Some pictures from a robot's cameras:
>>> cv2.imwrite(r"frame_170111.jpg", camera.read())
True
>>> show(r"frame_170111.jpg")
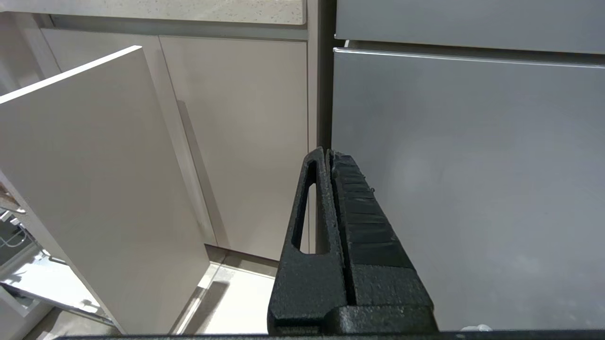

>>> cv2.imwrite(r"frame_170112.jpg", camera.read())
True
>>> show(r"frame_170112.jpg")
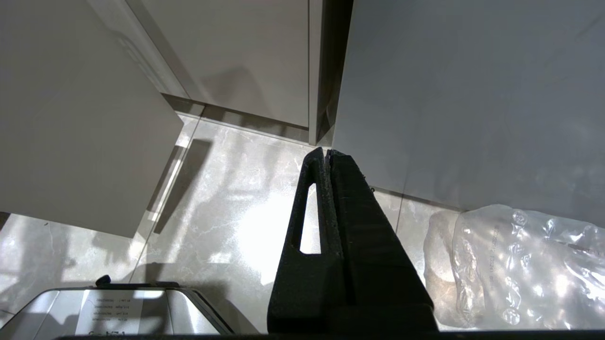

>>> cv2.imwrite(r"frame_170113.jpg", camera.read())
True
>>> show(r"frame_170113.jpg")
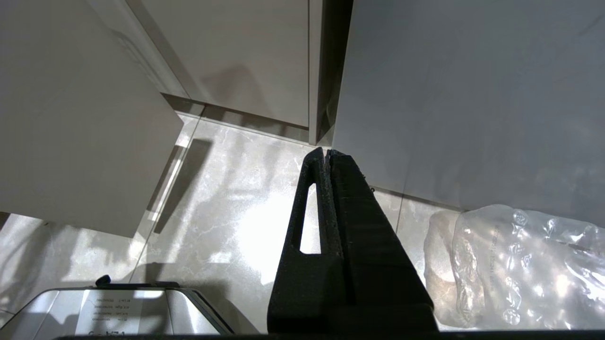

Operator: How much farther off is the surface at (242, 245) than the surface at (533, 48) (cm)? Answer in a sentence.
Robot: Behind the surface at (533, 48), at a greater camera distance, sits the surface at (242, 245), by 50.1 cm.
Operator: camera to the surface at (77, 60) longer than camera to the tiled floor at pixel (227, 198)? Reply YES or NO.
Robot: NO.
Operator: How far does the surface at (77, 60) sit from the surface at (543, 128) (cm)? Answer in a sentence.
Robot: A straight line from the surface at (543, 128) to the surface at (77, 60) would be 63.6 cm long.
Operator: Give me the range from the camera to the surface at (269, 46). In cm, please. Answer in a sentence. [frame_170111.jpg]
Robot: Along the camera's viewing axis, the surface at (269, 46) is 55.9 cm out.
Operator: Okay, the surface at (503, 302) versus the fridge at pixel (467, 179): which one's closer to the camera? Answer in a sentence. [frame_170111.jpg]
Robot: Depth-wise, of the surface at (503, 302) and the fridge at pixel (467, 179), the nearer is the fridge at pixel (467, 179).
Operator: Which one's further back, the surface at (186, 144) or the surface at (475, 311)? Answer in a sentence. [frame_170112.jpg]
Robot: Of the surface at (186, 144) and the surface at (475, 311), the more distant from the viewpoint is the surface at (186, 144).
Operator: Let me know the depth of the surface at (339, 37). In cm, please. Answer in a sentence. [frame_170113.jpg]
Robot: The estimated depth of the surface at (339, 37) from the camera is 50.4 cm.
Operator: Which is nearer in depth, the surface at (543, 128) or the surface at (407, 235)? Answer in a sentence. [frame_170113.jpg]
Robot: Looking at the surface at (543, 128) and the surface at (407, 235), the camera sits closer to the surface at (543, 128).
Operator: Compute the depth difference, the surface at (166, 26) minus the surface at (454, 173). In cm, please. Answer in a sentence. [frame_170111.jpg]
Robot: The additional distance from the camera to the surface at (166, 26), beyond the surface at (454, 173), is 8.5 cm.
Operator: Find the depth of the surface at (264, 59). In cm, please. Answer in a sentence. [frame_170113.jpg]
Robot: The camera's distance to the surface at (264, 59) comes out to 53.8 cm.
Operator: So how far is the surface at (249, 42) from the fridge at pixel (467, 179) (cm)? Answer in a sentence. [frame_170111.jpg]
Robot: Between the surface at (249, 42) and the fridge at pixel (467, 179), the distance is 45.5 cm.
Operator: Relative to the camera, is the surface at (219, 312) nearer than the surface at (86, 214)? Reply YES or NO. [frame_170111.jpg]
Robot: NO.
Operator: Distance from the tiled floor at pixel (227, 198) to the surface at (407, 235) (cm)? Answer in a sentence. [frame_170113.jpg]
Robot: Taking depth into account, the surface at (407, 235) and the tiled floor at pixel (227, 198) are 47.3 cm apart.
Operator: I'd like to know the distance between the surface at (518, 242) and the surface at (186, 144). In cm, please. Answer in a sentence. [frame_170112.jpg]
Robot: The 3D distance between the surface at (518, 242) and the surface at (186, 144) comes to 83.1 cm.
